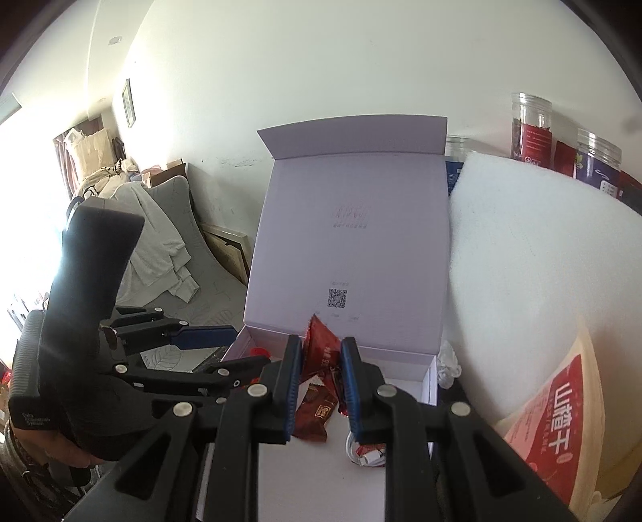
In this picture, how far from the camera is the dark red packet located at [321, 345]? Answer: about 0.112 metres
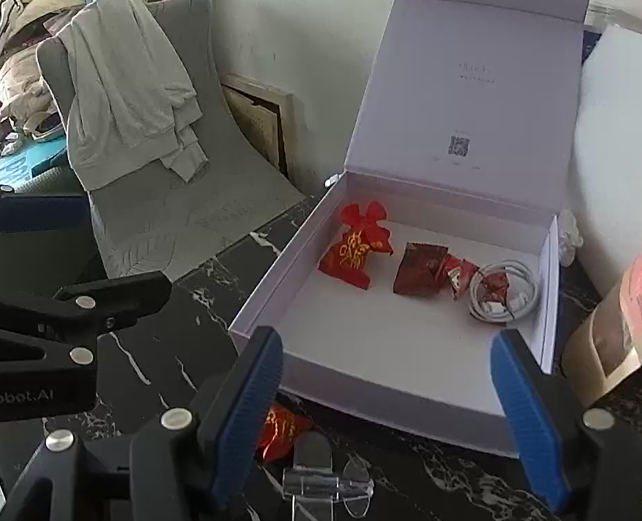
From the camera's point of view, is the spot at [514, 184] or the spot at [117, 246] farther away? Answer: the spot at [117, 246]
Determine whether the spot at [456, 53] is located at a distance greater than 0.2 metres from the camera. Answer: yes
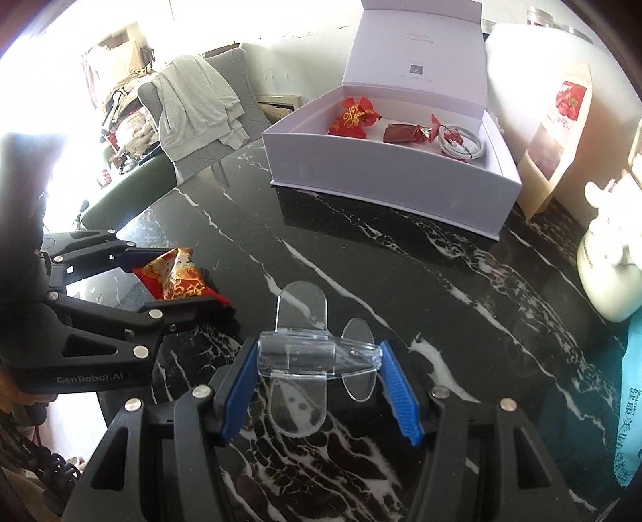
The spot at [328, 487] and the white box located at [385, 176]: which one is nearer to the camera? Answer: the spot at [328, 487]
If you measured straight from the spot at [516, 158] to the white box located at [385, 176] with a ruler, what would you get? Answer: about 0.255 metres
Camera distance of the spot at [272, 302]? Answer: about 0.161 metres
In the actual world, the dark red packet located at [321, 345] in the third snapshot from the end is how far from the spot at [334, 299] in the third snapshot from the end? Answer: about 0.143 metres
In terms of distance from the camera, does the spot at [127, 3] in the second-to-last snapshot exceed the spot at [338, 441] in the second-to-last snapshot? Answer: yes
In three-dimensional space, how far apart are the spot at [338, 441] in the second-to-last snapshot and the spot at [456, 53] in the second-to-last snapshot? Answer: about 0.390 metres
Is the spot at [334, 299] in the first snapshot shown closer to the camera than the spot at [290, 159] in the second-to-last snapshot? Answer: yes
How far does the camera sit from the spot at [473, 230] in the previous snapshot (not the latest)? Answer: about 0.410 metres
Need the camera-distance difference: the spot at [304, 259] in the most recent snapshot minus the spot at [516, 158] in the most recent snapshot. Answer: about -0.059 metres
